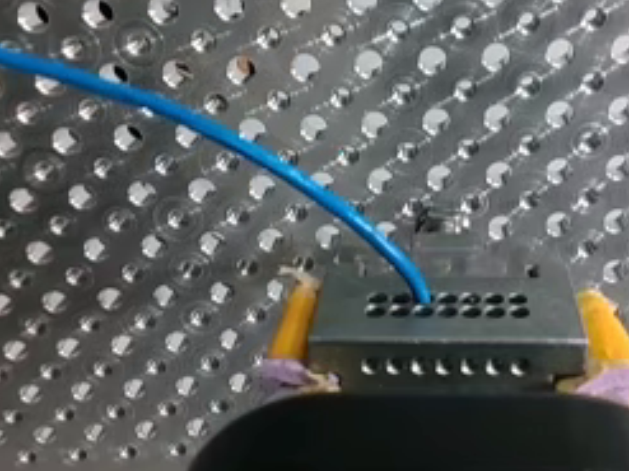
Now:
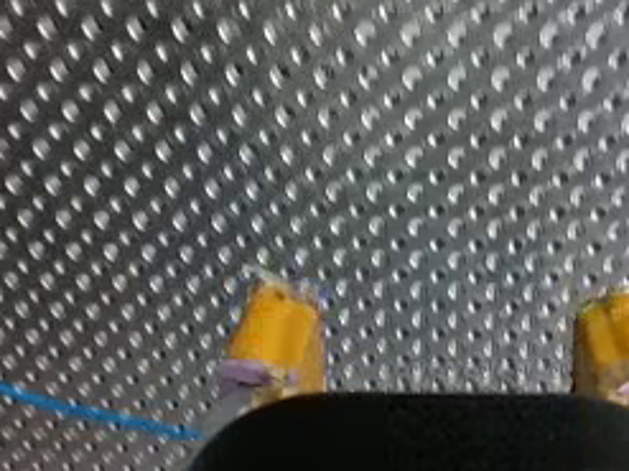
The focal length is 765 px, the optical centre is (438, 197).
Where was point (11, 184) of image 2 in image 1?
out of view
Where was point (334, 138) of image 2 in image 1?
out of view
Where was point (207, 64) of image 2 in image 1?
out of view
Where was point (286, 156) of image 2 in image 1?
out of view
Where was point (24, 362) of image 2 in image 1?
out of view
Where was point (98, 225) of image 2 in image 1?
out of view
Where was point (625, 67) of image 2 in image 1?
out of view
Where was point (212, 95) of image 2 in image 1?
out of view
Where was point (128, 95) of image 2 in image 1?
out of view
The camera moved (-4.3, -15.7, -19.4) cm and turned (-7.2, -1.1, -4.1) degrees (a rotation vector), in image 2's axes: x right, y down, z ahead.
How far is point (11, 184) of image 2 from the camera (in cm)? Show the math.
Same point in image 1: out of view, so can't triangulate
Depth by eye ≈ 38.7 cm
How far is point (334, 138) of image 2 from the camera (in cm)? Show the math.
Same point in image 1: out of view, so can't triangulate
Depth by eye ≈ 36.3 cm
